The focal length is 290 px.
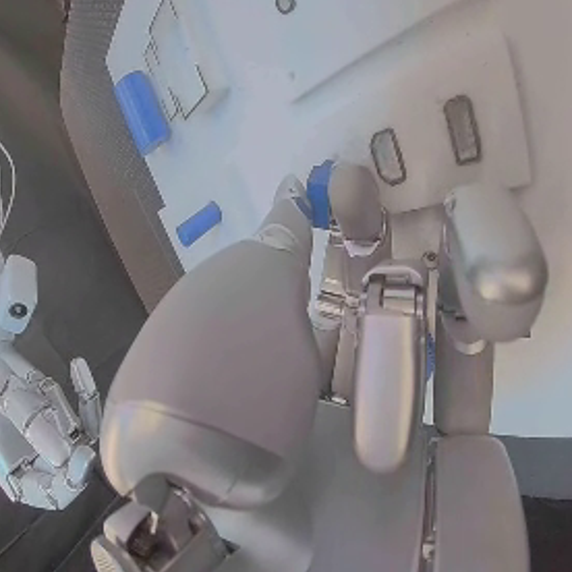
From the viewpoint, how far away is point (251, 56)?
142mm

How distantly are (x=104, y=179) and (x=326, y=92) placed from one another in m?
0.474

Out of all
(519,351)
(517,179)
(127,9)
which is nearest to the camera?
(517,179)

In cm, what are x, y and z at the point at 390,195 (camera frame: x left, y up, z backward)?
(-5.3, 3.5, -13.3)

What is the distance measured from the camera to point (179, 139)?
8.99 inches

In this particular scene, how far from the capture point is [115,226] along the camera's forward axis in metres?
0.504

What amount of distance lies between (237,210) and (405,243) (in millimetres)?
131

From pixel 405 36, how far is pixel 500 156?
5.8 cm

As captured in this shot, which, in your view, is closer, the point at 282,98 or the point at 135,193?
the point at 282,98

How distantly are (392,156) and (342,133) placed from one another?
2.9 centimetres

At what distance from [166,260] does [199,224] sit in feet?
0.707

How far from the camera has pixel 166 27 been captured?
0.487ft

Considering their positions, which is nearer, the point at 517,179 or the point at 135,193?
the point at 517,179

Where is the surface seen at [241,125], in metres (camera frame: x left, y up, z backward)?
(0.031, 0.087, -0.176)

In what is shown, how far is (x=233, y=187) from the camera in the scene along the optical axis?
211mm

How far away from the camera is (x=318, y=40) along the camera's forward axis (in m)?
0.114

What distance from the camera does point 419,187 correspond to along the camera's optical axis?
121 mm

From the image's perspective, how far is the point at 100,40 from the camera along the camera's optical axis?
0.239m

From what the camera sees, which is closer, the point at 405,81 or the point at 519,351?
the point at 405,81

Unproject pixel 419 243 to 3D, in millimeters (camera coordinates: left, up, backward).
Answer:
(-72, 17, -140)

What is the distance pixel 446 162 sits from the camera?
0.107 meters

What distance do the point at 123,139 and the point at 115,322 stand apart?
2.673ft

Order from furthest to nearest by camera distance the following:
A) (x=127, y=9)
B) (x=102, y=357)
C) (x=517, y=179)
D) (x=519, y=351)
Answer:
1. (x=102, y=357)
2. (x=127, y=9)
3. (x=519, y=351)
4. (x=517, y=179)
